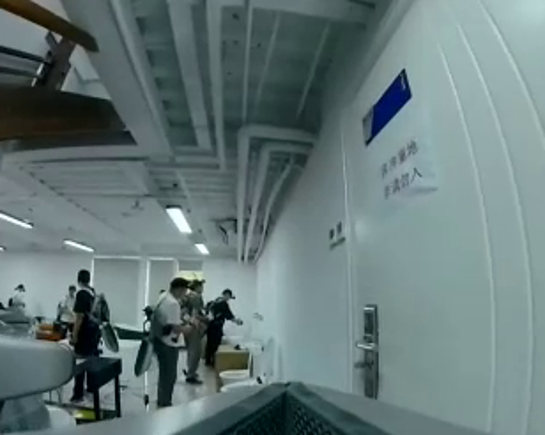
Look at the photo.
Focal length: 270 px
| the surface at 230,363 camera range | 346.0 cm |
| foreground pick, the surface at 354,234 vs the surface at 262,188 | the surface at 354,234 |
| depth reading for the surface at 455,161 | 51.6 cm |
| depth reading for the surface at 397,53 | 76.4 cm |
